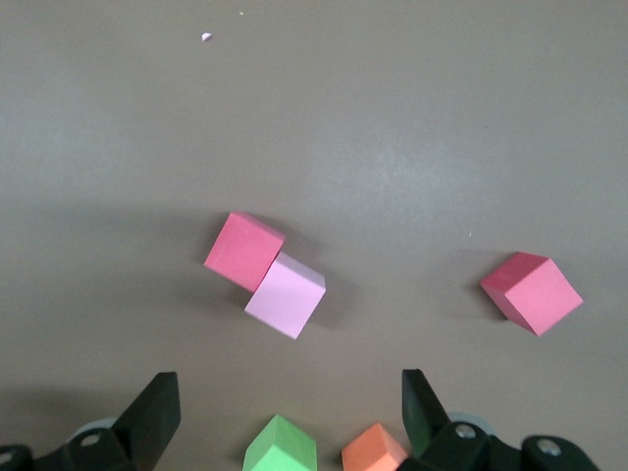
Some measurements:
1. depth from camera for the spot at (278, 192)
A) 17 in
B) 35 in
A)
2. Could you estimate how far the orange foam cube at (375, 448) is from the camera?
A) 6 in
B) 16 in
C) 26 in
D) 10 in
B)
3. Are the camera and the spot at (356, 28) separated by more than 20 in?
A) Yes
B) No
B)
4. What depth does the camera see the green foam cube at (280, 446) at?
A) 16 in
B) 33 in
C) 8 in
A)
5. the depth at the spot at (311, 452)?
A) 48 in
B) 17 in
C) 82 in
D) 29 in
B)
6. How far from the camera would you say the spot at (427, 103) is?
A) 28 in
B) 16 in
B)
7. what depth is the spot at (543, 142) at
A) 25 in
B) 53 in
C) 17 in
D) 36 in
C)
